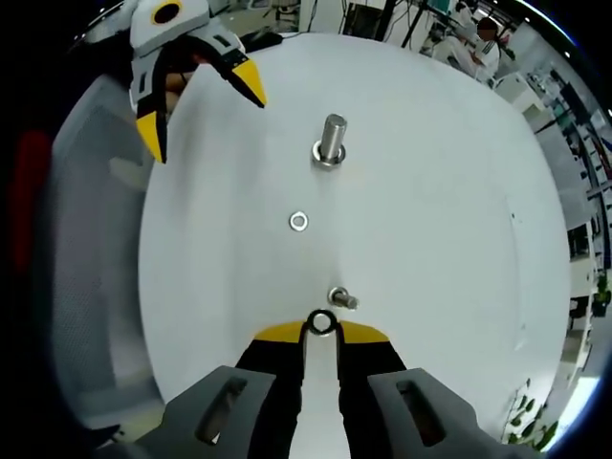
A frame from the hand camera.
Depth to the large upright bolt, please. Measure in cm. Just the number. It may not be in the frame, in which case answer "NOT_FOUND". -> 17.5
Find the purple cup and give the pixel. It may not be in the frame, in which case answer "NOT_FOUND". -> NOT_FOUND
